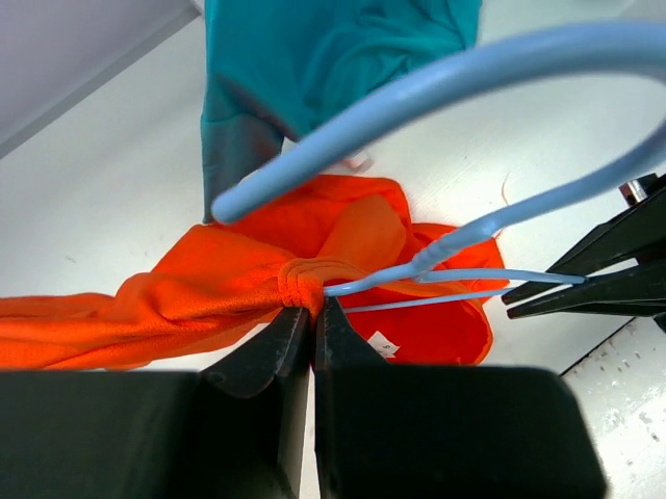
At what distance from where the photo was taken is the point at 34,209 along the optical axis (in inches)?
22.68

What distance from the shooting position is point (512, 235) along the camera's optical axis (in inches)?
20.70

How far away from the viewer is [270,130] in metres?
0.429

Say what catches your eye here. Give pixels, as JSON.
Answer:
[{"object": "hanger", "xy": [446, 78]}, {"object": "t-shirt", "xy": [208, 290]}]

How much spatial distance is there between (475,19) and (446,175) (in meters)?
0.214

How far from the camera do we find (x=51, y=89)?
57.6 cm

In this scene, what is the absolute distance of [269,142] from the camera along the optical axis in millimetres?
454

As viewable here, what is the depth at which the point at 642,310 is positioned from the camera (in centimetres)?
19.6

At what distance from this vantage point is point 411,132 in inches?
21.74

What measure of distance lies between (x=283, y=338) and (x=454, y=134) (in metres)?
0.517

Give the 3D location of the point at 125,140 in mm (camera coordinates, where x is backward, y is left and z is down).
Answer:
(-581, 293, -166)

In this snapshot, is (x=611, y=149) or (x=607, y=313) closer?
(x=607, y=313)

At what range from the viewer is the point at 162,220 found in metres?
0.561

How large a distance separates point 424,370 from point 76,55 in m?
0.695

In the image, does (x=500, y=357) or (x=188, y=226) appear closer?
(x=500, y=357)

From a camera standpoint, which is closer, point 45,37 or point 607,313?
point 607,313

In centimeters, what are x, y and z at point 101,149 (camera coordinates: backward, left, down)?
(-58.2, 32.8, -15.4)

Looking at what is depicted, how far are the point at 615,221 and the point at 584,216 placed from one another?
0.396m
